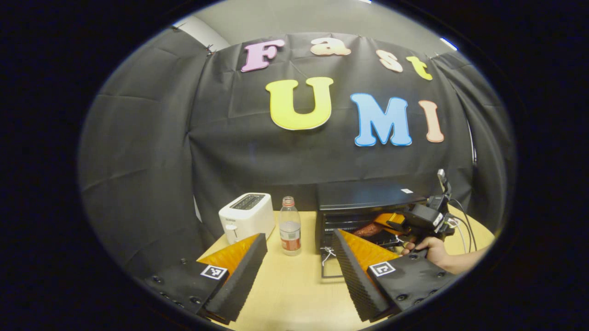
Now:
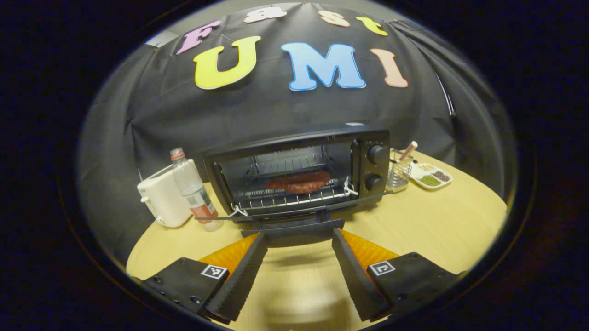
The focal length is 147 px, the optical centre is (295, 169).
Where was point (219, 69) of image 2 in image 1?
[296, 109]
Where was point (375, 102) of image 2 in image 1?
[416, 158]
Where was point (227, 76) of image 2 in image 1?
[304, 120]
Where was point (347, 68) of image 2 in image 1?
[400, 125]
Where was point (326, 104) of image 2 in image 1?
[381, 159]
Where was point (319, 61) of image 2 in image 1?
[379, 117]
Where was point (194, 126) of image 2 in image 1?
[265, 160]
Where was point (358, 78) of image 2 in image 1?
[407, 135]
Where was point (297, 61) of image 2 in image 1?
[363, 116]
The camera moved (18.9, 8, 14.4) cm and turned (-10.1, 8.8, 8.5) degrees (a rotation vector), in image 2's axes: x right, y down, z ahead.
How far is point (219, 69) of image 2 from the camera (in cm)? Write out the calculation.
In image 1: (296, 109)
Lens distortion: too large to triangulate
Depth by eye: about 45.0 cm
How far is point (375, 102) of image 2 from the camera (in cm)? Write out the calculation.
In image 1: (416, 158)
Lens distortion: too large to triangulate
Depth by eye: about 57.5 cm
